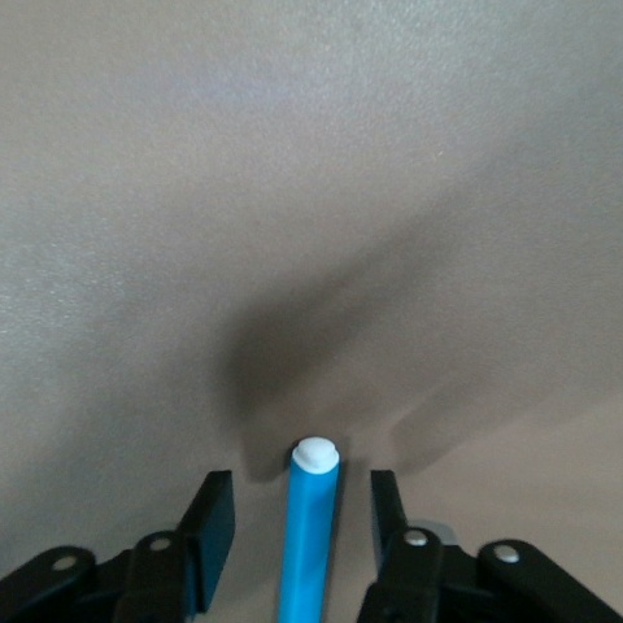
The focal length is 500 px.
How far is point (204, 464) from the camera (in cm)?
17.0
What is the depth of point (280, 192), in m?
0.143
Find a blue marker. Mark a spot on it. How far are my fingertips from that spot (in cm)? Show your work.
Where the fingertips would meet: at (301, 496), depth ≈ 16.4 cm
Blue marker: at (314, 460), depth ≈ 15.7 cm
Ahead = object depth - fingertip depth = 15.7 - 16.4 = -0.7 cm
Right of the fingertips ≈ 0.5 cm
Down from the fingertips ≈ -1.4 cm
Straight-line distance = sqrt(ahead^2 + right^2 + down^2) = sqrt((-0.7)^2 + 0.5^2 + (-1.4)^2) = 1.6 cm
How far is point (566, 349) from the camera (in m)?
0.162
